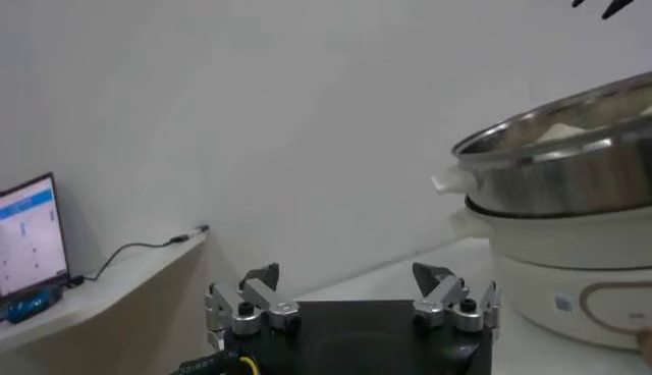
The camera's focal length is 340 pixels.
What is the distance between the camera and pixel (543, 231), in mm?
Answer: 320 mm.
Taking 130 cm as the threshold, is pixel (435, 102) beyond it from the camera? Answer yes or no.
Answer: No.
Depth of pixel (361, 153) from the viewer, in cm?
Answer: 69.0 cm.
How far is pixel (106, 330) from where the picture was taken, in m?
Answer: 0.808 m.
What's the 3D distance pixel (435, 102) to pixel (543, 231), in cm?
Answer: 40.2 cm.
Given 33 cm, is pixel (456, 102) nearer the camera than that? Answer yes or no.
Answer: No.
